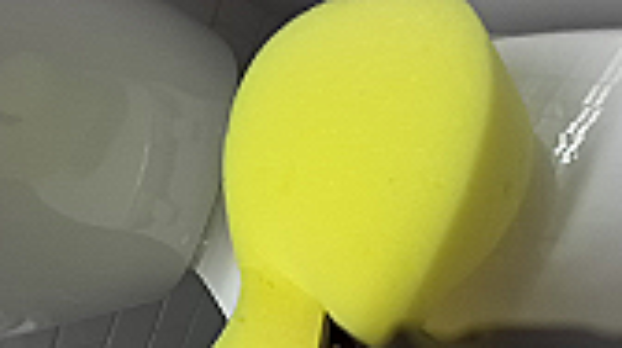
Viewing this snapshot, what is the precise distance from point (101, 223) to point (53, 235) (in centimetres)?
3.7

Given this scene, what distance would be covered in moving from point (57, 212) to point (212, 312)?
20.14 inches

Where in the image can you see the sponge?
[372,168]

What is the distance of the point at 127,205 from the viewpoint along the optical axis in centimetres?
31.5

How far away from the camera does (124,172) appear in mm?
307

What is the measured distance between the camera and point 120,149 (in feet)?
0.99

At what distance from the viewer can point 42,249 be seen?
28.1cm

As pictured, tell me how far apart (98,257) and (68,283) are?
3.4cm

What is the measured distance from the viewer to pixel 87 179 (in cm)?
28.9

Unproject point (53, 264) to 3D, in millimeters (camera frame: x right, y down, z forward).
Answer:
(-226, 80, 292)

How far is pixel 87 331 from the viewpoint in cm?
54.8

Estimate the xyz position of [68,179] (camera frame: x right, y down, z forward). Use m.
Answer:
(-0.203, 0.002, 0.279)

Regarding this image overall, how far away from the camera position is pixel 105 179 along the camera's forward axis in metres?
0.30

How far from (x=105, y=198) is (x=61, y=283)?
9.2cm

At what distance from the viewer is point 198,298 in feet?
2.22
